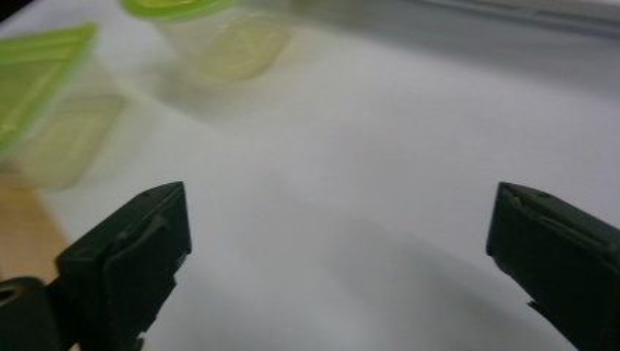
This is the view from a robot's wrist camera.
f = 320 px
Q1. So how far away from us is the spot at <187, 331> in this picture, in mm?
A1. 140 mm

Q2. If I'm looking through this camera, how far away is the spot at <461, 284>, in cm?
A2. 12.3 cm

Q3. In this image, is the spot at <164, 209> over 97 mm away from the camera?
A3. no

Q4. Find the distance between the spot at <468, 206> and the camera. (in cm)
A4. 13.7 cm

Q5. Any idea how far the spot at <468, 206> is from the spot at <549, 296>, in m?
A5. 0.071 m

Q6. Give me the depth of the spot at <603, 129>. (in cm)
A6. 13.8 cm

